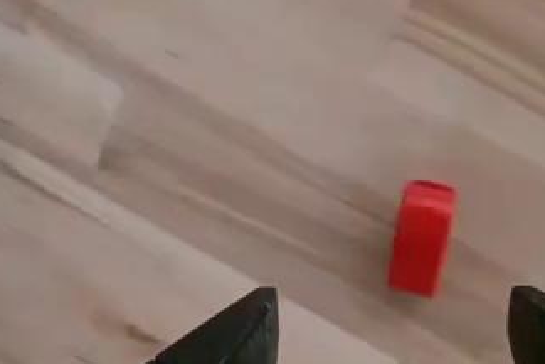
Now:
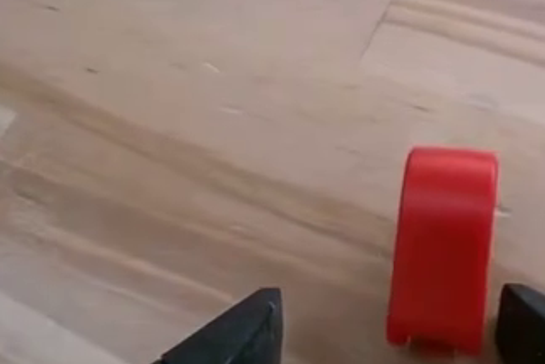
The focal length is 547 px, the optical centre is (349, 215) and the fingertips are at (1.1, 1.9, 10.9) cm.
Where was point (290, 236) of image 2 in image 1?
[330, 206]
